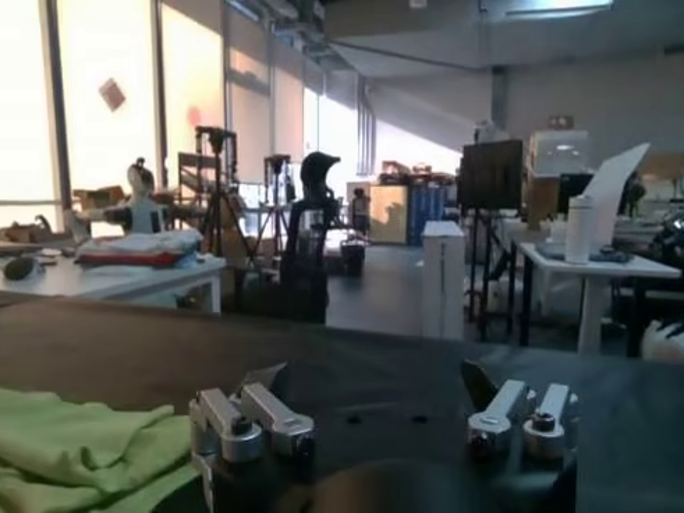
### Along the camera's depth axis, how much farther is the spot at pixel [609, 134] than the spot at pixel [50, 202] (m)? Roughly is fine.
3.0 m

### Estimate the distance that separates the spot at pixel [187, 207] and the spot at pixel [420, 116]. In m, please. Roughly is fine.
4.6 m

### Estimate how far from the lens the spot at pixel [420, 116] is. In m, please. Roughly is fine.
7.6 m

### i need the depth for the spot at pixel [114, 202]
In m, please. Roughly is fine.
4.4 m

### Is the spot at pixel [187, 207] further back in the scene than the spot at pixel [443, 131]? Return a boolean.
false

